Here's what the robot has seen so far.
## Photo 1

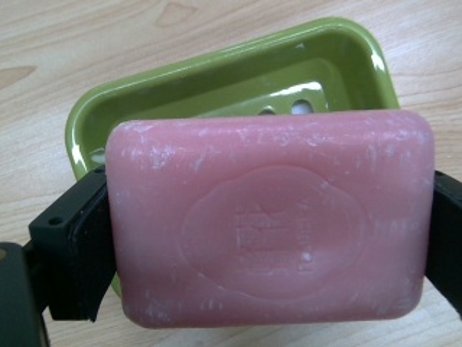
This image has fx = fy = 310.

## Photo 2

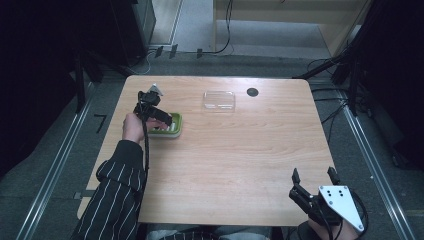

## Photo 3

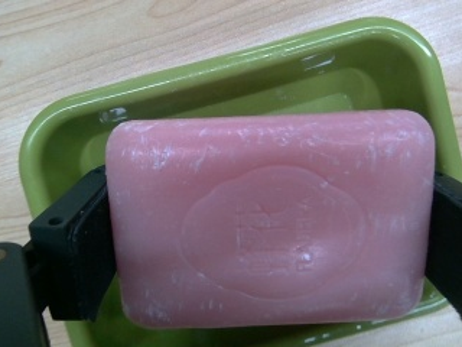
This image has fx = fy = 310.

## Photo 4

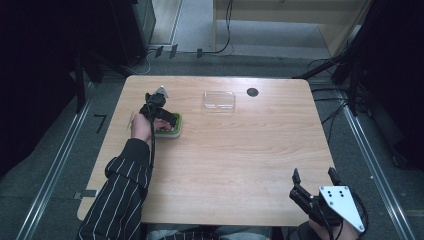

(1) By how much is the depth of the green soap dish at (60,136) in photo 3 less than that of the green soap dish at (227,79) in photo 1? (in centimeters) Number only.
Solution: 3.7
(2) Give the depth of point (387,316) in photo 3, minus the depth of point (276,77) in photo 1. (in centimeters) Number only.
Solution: -6.3
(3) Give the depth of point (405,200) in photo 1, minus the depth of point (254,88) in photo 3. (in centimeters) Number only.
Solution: -3.2
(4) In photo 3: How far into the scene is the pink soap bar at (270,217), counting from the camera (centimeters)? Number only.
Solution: 7.3
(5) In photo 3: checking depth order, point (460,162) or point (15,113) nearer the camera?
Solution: point (460,162)
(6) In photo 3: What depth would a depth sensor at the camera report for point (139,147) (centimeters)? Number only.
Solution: 7.0
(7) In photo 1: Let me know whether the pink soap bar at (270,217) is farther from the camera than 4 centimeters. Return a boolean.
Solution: True
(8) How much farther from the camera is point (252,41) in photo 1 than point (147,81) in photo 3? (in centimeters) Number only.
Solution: 2.9
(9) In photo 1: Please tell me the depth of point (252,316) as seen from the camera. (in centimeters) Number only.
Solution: 7.7
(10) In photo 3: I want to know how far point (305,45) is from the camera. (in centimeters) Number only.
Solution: 8.7
